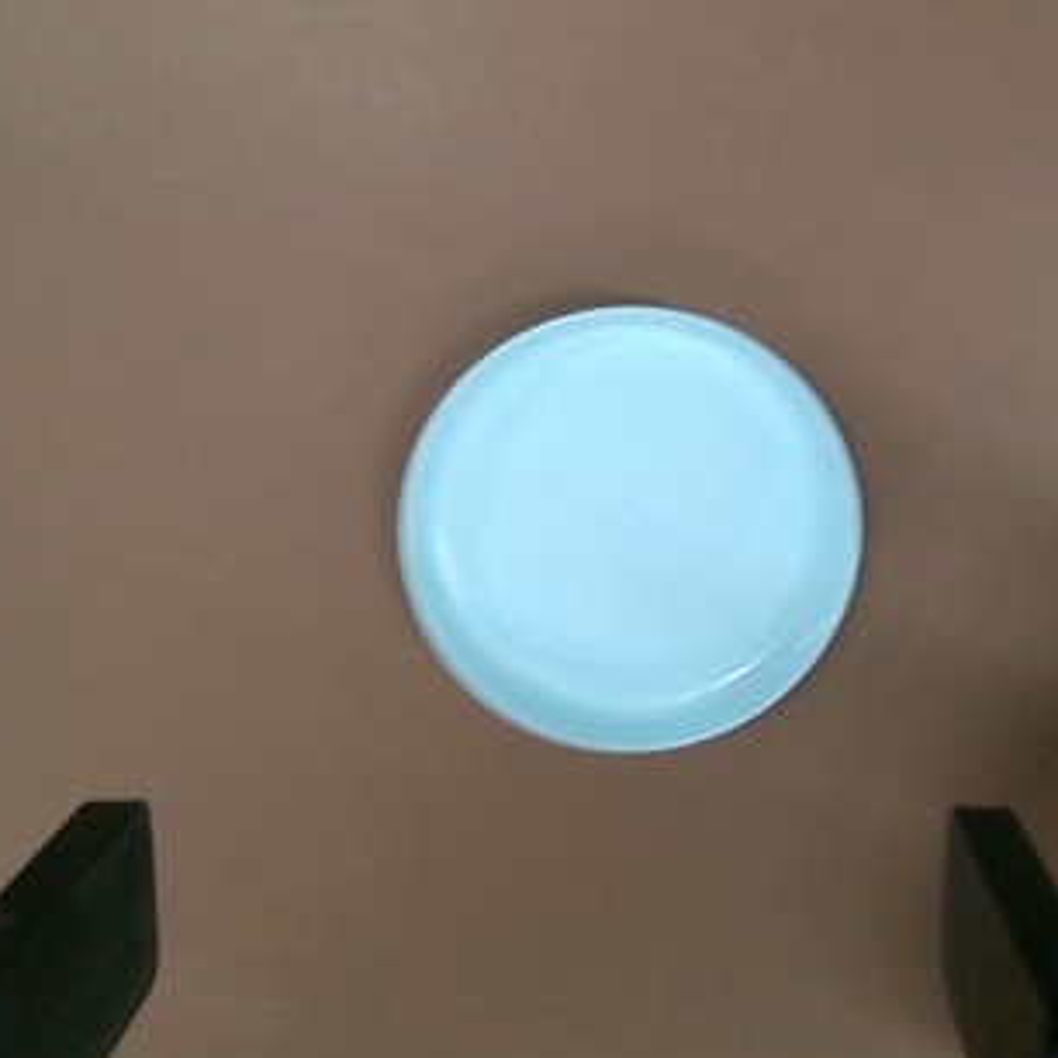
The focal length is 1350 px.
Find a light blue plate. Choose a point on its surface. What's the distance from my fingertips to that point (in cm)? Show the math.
Where the fingertips would meet: at (549, 881), depth ~ 16.4 cm
Light blue plate: at (634, 489), depth ~ 55.7 cm
Forward = object depth - fingertip depth = 55.7 - 16.4 = 39.3 cm
Right of the fingertips ~ 1.1 cm
Down from the fingertips ~ -1.5 cm
Total distance = sqrt(forward**2 + right**2 + down**2) = sqrt(39.3**2 + 1.1**2 + (-1.5)**2) = 39.3 cm
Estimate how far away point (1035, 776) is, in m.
0.580
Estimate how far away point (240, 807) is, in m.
0.581
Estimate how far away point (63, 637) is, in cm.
57.1
